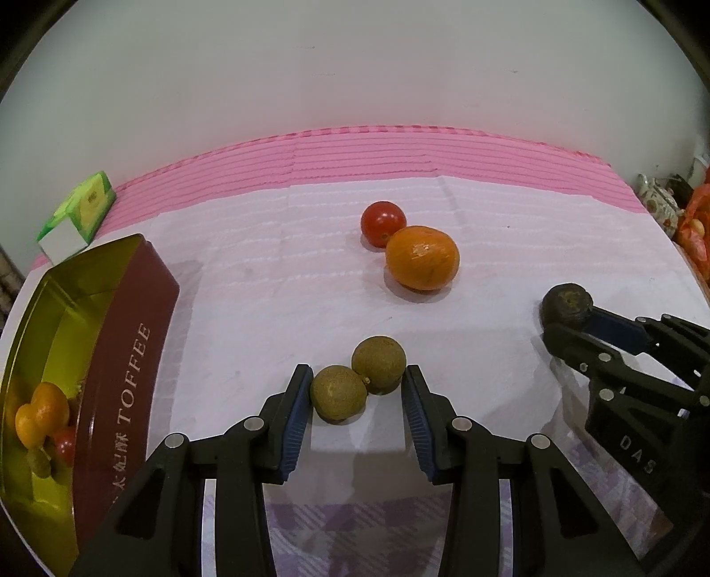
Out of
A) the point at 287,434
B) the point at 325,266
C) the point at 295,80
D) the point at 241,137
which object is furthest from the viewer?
the point at 241,137

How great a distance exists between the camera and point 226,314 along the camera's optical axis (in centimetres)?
15.4

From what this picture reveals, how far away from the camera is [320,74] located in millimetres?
264

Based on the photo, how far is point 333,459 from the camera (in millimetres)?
106

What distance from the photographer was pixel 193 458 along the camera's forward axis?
6.2 cm

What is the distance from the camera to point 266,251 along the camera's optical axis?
0.608ft

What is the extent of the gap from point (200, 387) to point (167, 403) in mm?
25

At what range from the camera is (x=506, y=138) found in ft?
1.052

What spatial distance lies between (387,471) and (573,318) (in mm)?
128

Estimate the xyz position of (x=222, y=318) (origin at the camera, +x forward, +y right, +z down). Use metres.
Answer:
(0.153, -0.082, 0.011)

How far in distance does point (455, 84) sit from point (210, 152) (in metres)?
0.371

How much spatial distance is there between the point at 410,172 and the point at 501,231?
0.110 meters

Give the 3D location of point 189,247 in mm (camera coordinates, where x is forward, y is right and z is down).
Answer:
(196, -140, -45)

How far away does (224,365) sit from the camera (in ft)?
0.440

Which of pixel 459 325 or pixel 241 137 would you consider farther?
pixel 241 137

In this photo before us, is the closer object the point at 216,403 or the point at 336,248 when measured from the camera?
the point at 216,403

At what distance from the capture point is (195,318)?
0.153m

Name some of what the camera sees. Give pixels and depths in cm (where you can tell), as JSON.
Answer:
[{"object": "orange bag", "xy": [697, 231]}, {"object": "open TOFFEE tin", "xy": [111, 266]}, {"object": "red tomato", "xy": [383, 223], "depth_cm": 16.6}, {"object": "pink cloth", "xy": [400, 151], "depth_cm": 27.9}, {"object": "patterned teapot", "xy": [661, 204]}]
